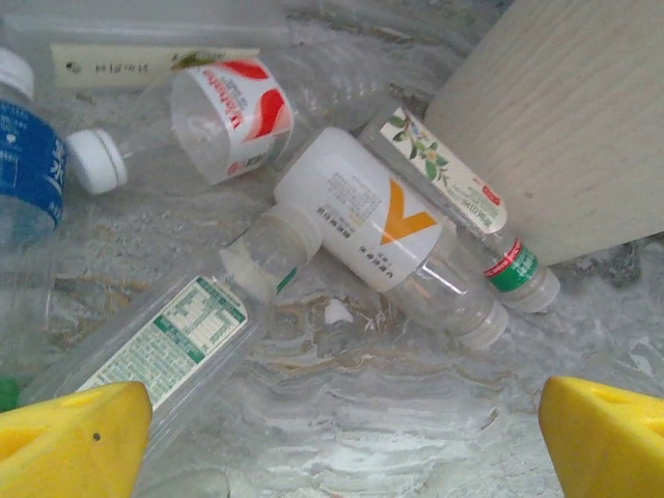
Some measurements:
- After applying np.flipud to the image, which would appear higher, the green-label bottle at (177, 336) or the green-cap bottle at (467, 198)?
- The green-label bottle
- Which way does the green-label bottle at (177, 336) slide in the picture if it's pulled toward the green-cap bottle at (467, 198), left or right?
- Right
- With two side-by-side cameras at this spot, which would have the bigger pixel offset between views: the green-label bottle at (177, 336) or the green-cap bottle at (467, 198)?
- The green-label bottle
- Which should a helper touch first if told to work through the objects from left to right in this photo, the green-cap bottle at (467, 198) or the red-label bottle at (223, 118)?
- The red-label bottle
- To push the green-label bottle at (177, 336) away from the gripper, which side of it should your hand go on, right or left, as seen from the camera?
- Right
